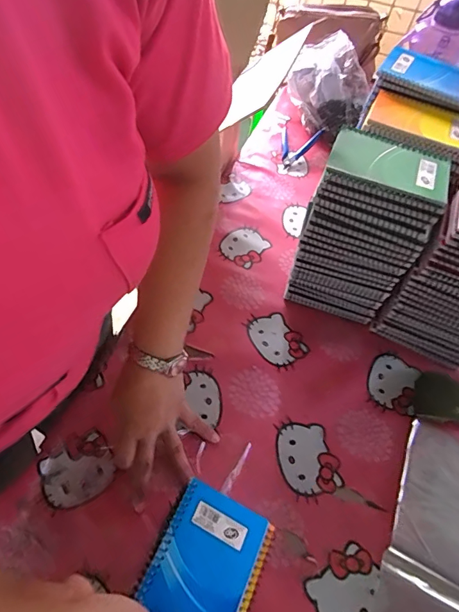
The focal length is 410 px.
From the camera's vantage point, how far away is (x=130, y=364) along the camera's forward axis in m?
0.48

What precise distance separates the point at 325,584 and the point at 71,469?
0.988 ft

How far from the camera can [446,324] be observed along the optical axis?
558 millimetres

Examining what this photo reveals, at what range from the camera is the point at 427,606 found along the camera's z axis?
0.48 metres

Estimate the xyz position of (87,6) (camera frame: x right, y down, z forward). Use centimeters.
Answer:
(-6.3, -13.3, 16.6)

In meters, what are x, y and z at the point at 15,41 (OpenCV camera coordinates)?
(-0.087, -0.108, 0.153)

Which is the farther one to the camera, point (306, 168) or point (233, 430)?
point (306, 168)

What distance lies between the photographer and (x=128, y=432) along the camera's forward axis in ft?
1.58

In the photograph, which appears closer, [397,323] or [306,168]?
[397,323]

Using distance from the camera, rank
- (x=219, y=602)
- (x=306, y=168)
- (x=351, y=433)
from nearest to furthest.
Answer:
(x=219, y=602), (x=351, y=433), (x=306, y=168)

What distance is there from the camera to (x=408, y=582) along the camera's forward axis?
0.48 metres

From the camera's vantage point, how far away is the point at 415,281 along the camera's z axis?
0.52 metres

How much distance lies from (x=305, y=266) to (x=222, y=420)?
227 millimetres

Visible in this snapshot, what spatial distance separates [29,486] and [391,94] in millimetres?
658

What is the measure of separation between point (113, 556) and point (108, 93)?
46.2 centimetres

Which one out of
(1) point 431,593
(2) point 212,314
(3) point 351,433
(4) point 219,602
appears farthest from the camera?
(2) point 212,314

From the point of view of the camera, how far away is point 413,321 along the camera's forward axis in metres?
0.58

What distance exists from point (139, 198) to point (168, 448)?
1.110 ft

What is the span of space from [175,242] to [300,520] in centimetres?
34.3

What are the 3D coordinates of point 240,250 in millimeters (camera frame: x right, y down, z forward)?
(17, -95, 684)

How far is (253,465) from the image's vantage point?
0.53 m

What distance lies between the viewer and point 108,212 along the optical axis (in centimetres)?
23.5

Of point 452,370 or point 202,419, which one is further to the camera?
point 452,370
